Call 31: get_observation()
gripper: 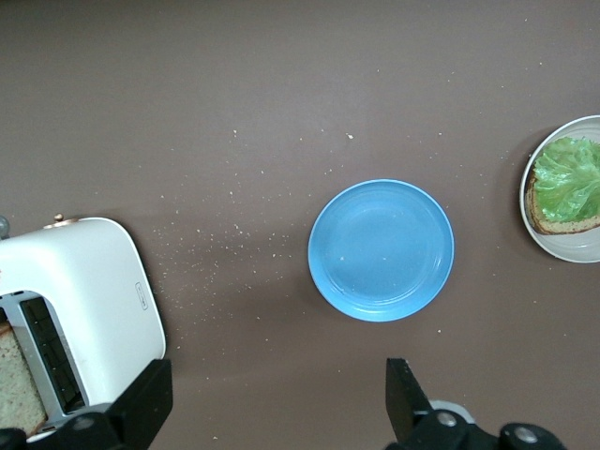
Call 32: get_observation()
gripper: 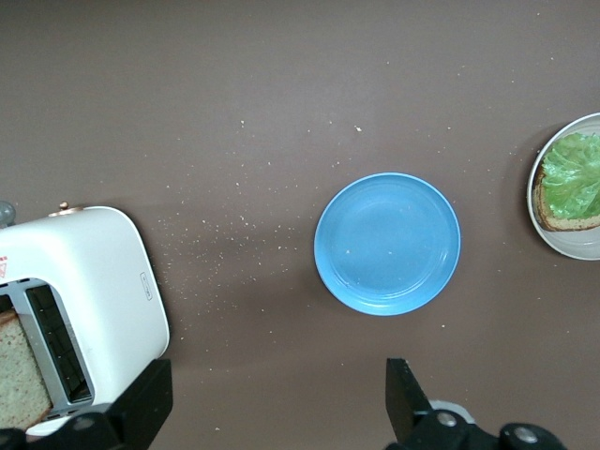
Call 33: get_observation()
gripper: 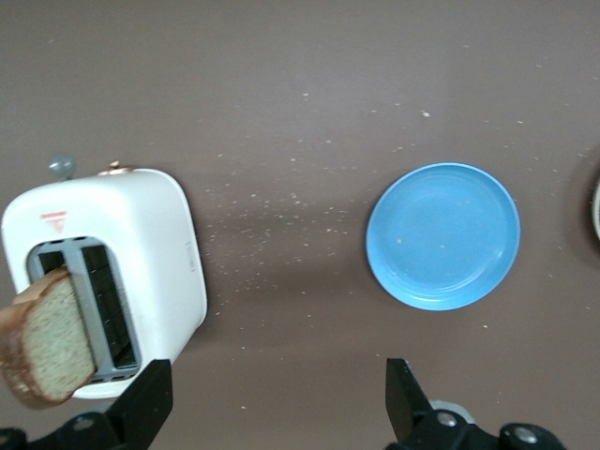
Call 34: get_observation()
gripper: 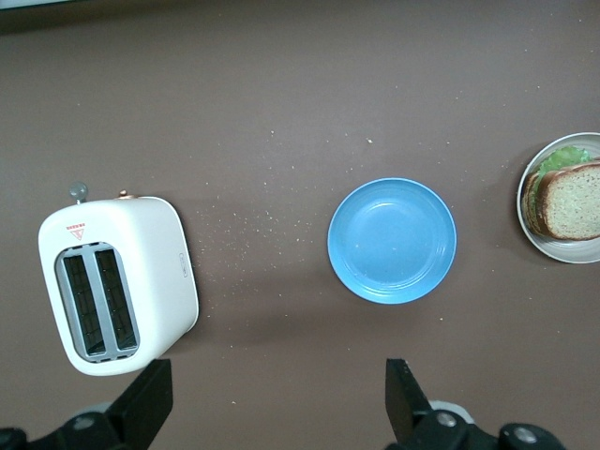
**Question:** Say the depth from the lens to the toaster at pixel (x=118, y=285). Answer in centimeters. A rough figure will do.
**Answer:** approximately 48 cm

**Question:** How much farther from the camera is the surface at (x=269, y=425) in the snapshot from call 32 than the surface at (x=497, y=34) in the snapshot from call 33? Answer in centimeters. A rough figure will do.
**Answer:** 12 cm

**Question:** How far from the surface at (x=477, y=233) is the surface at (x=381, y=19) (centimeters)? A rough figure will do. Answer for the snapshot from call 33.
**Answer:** approximately 30 cm

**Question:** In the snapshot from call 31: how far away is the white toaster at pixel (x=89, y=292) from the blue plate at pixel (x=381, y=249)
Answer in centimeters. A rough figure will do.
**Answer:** approximately 36 cm

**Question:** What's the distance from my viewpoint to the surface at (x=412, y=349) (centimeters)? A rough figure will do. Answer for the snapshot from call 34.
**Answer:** approximately 60 cm

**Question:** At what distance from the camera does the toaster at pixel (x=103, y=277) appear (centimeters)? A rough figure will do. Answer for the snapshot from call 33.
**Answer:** approximately 36 cm

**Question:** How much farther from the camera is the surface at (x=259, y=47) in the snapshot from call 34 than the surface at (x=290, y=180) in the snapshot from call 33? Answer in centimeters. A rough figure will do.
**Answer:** 9 cm

